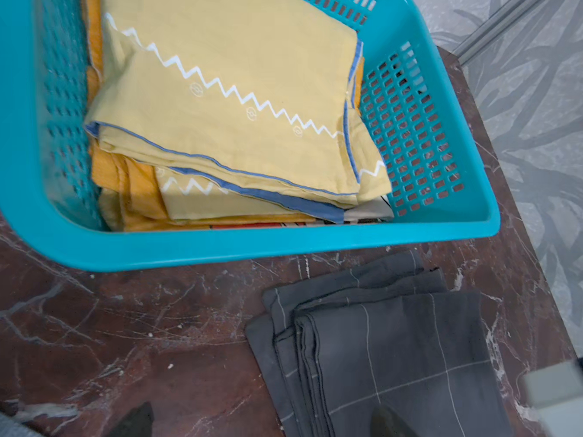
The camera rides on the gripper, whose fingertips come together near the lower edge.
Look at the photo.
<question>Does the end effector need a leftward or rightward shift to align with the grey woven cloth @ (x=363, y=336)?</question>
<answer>right</answer>
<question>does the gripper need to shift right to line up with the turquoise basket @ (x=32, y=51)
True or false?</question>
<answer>false</answer>
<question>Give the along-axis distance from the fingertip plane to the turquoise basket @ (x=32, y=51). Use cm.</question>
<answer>around 6.7 cm</answer>
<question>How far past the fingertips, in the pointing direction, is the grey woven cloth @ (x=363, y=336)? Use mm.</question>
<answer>around 143 mm</answer>
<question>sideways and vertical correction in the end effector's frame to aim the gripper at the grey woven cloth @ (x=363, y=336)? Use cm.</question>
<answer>right: 9.5 cm, down: 9.3 cm</answer>
